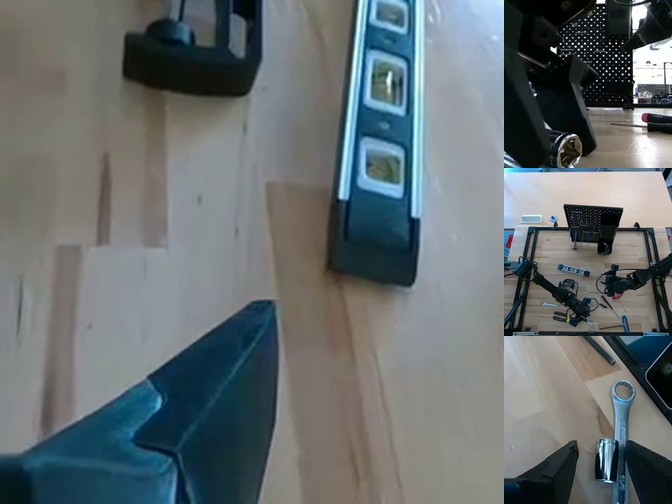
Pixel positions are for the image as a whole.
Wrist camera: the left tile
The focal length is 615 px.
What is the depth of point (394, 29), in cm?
35.0
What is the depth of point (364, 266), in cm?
26.5
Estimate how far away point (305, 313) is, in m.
0.26
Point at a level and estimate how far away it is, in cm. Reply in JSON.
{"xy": [375, 124], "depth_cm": 30.5}
